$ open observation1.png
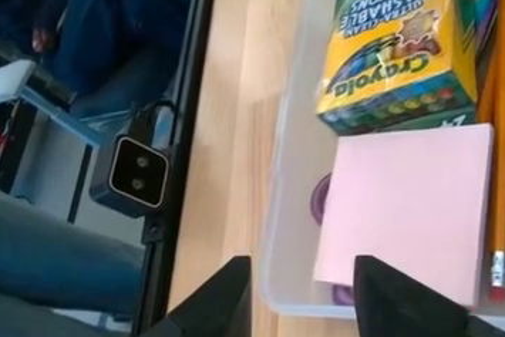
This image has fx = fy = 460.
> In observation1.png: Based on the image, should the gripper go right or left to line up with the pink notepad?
right
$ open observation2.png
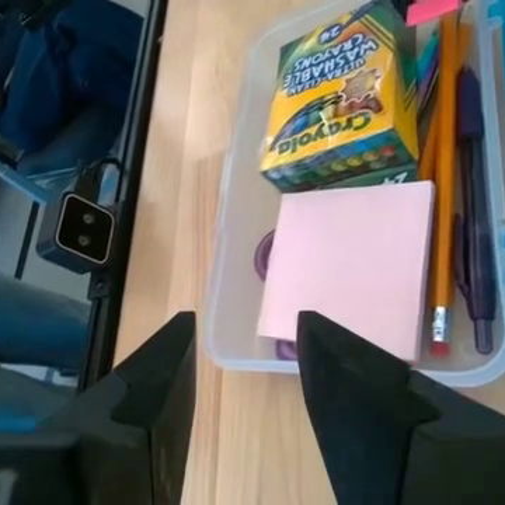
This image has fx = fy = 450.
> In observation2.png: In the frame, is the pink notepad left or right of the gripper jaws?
right
